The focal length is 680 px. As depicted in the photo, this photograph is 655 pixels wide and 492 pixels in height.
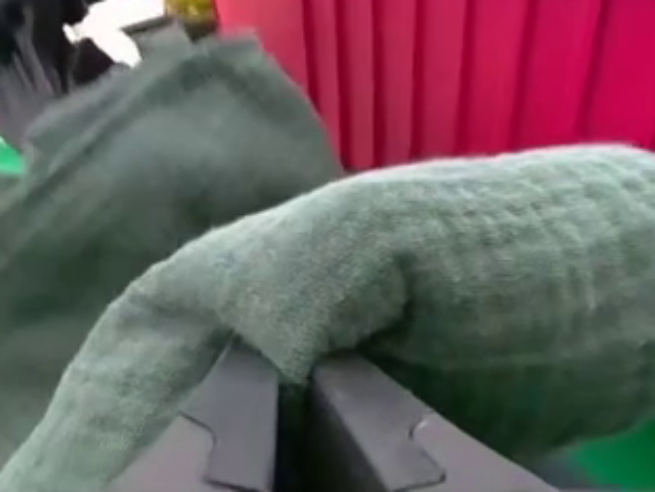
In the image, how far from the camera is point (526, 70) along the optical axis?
314 millimetres

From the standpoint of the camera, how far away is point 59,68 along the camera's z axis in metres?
0.272

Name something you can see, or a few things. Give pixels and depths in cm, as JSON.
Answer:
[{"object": "shirt", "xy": [264, 308], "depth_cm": 9.7}]

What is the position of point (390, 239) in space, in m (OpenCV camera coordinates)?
(0.008, -0.001, 0.099)

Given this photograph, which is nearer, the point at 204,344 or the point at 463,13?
the point at 204,344

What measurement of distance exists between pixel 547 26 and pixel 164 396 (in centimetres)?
24.7

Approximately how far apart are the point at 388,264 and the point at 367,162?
362mm

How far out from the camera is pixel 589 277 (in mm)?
107

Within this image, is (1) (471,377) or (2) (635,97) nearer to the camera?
(1) (471,377)

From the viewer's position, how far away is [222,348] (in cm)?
10.4

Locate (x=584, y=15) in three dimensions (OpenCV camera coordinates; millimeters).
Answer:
(95, -87, 278)

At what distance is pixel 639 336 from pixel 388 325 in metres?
0.038

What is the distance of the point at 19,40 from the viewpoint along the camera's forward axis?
266mm

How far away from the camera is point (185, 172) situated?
0.196 metres

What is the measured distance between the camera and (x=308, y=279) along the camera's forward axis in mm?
97

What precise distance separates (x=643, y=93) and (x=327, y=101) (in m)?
0.221

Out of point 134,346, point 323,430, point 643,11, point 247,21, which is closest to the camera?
point 323,430

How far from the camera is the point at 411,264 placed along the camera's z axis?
99 mm
